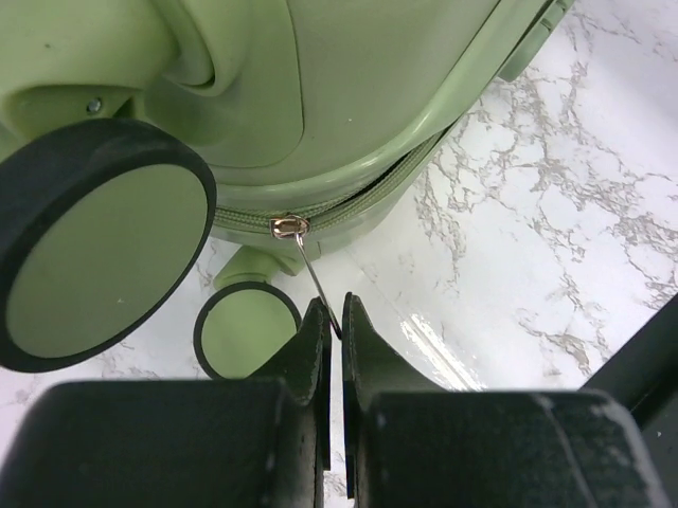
| lens-to-surface at column 608, row 47 distance | 0.32 metres |
| sensor-to-surface at column 157, row 320 distance | 0.26 metres |
| the surface at column 630, row 232 depth estimate | 0.28 metres |
| depth reading for the surface at column 403, row 339 | 0.26 metres |
| the surface at column 429, row 246 range from camera | 0.28 metres |
| the surface at column 643, row 186 z-depth | 0.29 metres |
